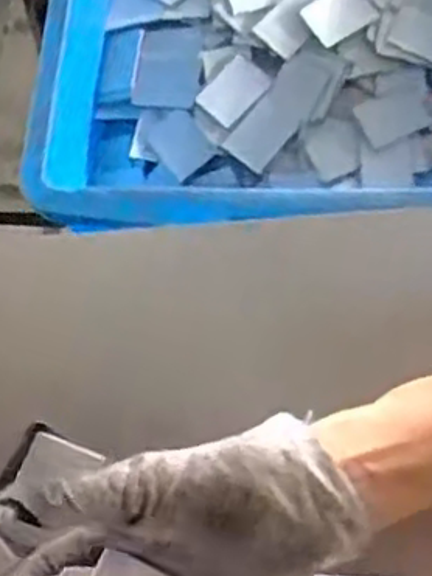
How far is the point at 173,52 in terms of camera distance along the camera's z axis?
0.697m

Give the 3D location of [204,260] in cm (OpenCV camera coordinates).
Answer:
(-0.6, -1.5, 50.0)

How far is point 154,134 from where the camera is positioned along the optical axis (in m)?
0.686

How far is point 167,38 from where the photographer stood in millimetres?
703

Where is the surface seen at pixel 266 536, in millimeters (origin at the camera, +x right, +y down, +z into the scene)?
(19, 95, 378)

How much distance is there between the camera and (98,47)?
692 millimetres

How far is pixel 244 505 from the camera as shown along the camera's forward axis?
0.377 metres

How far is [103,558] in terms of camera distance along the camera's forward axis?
1.300 feet

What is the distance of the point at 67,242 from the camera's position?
49.3 centimetres

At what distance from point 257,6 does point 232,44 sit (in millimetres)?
32

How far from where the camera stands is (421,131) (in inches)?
26.24

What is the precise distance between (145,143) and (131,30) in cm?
9.3

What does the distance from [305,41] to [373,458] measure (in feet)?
1.220

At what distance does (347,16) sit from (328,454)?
38.4 centimetres

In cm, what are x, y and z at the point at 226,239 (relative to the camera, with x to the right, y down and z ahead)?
(0.5, -2.5, 49.5)

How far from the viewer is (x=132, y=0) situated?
725 millimetres

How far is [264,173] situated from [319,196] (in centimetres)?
11.4
